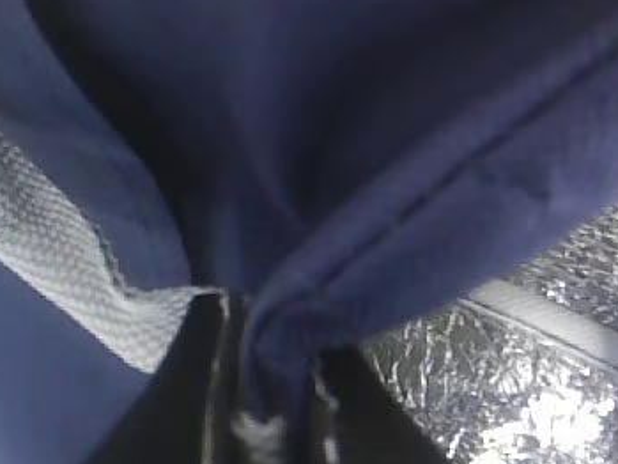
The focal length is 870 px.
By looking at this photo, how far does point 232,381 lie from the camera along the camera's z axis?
96mm

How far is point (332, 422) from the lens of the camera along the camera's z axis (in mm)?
88

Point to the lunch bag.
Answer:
(386, 54)

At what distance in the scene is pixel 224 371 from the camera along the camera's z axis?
97mm

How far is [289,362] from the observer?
100mm

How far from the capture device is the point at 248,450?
94 millimetres

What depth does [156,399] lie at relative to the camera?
9.1 cm

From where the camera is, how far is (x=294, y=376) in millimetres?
98

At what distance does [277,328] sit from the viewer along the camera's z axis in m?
0.104
